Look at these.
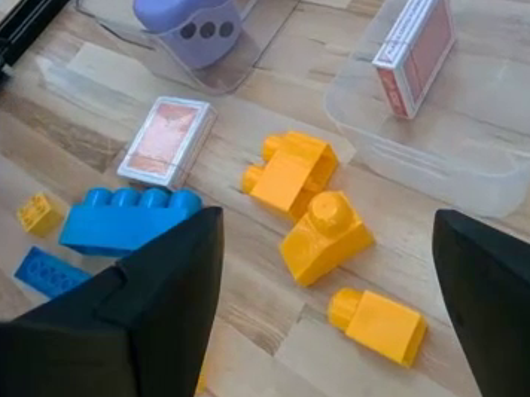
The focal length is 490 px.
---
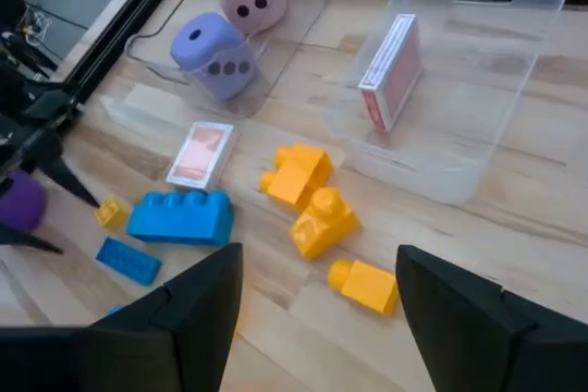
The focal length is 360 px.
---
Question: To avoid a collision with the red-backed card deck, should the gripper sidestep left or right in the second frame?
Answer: left

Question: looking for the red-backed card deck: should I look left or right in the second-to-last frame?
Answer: left

